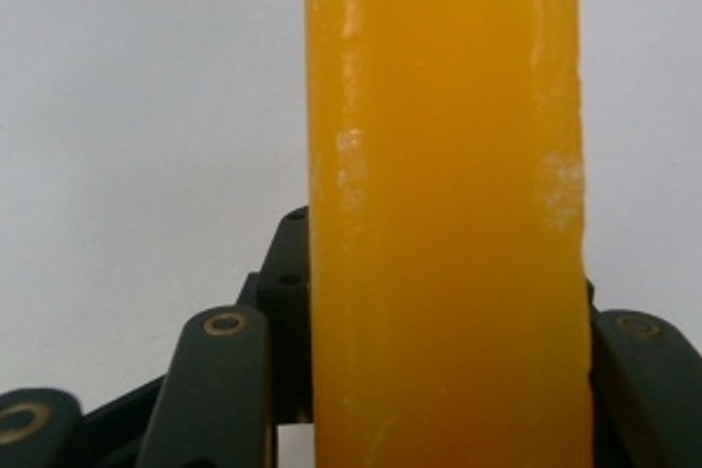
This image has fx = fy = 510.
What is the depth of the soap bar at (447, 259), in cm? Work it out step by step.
Actual size: about 3.8 cm
Endpoints: (311, 262), (578, 257)
Apparent size = sqrt((578 - 311)^2 + (262 - 257)^2) = 267 px
Depth = focal length * actual size / apparent size = 510 * 3.8 / 267 = 7.3 cm
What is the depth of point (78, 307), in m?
0.146
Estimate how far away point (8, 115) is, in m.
0.148
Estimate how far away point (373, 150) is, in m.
0.069
